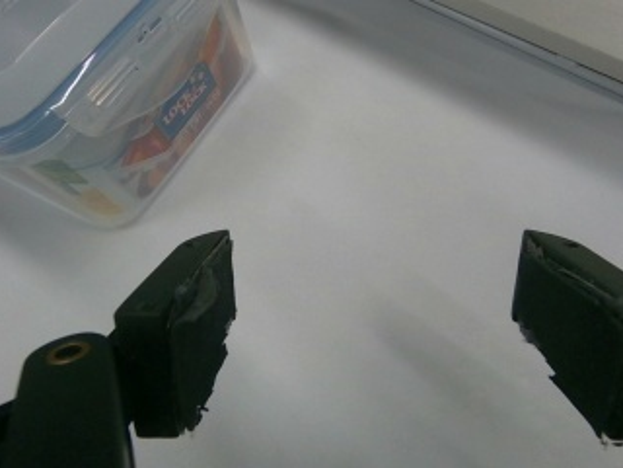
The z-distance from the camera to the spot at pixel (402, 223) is 0.173 m.
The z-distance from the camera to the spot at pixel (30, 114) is 0.138 m.
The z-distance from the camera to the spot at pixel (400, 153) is 0.188 m.
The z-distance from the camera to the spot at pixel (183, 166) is 0.203 m.
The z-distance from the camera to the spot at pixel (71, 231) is 0.196 m.
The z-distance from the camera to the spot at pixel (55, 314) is 0.180 m.
